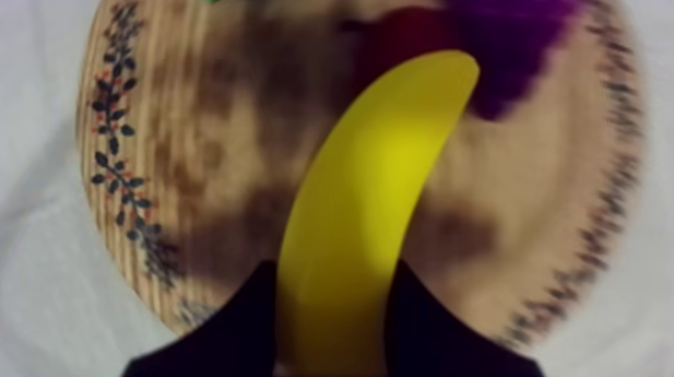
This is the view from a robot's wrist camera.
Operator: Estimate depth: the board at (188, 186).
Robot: 19.0 cm.
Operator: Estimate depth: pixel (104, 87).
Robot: 17.8 cm.
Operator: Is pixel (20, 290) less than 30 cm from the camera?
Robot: Yes.
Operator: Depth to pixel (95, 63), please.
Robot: 17.6 cm.
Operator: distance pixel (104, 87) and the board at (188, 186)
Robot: 6.5 cm.
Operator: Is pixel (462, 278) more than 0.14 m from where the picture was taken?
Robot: Yes.
